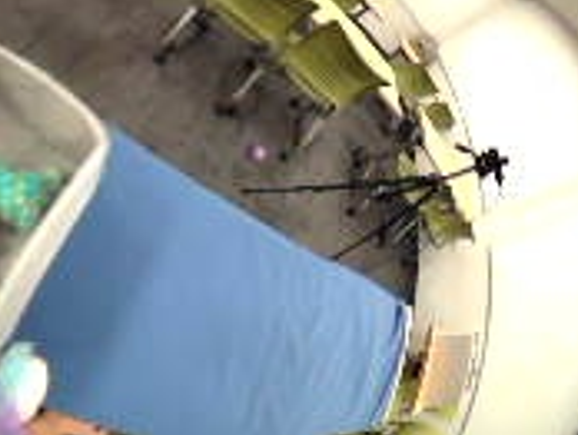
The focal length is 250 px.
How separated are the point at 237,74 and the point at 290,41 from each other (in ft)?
2.233

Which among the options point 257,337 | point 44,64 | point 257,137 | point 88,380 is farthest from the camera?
point 257,137

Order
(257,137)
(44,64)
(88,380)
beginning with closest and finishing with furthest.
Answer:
(88,380)
(44,64)
(257,137)

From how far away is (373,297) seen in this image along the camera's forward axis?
2.456ft

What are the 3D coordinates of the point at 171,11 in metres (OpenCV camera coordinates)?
(-0.813, -1.604, 1.380)

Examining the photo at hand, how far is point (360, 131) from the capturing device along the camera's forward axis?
8.439 ft

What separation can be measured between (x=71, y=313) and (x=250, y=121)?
5.194 feet

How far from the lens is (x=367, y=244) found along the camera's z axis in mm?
2237

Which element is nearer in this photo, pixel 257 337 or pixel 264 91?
pixel 257 337

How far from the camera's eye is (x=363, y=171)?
235.4 cm

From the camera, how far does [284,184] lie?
1679 mm

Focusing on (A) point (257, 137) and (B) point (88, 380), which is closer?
(B) point (88, 380)

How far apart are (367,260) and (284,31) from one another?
1.836 metres

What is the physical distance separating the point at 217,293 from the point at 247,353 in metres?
0.134

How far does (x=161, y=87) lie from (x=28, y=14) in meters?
1.097

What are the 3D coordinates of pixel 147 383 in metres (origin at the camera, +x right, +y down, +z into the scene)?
(-0.199, 0.273, 0.313)

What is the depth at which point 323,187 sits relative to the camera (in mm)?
1450

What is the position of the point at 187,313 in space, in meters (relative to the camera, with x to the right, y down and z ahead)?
(-0.158, 0.165, 0.382)

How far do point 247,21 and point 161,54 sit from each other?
0.642m

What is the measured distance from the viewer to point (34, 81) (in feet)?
0.485

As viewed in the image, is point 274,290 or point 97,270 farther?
point 274,290

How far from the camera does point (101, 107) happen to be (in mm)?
958

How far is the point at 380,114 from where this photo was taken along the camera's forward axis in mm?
3049
